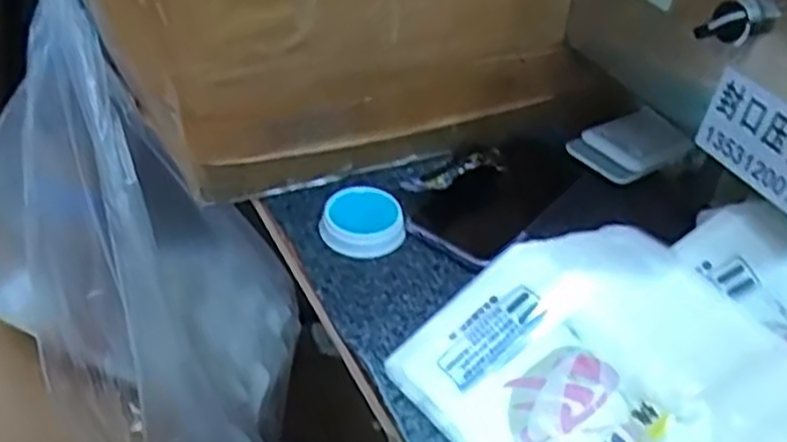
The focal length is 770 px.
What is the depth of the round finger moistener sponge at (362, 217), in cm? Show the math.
Endpoints: (318, 224), (404, 224)
True size ≈ 6.5 cm
Size in pixels = 404 − 318 = 86 px
Depth = focal length × true size / size in pixels = 770 × 6.5 / 86 = 58.2 cm
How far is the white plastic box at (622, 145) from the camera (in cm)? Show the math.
Endpoints: (566, 143), (694, 147)
True size ≈ 11.0 cm
Size in pixels = √((694 − 566)² + (147 − 143)²) = 128 px
Depth = focal length × true size / size in pixels = 770 × 11.0 / 128 = 66.2 cm
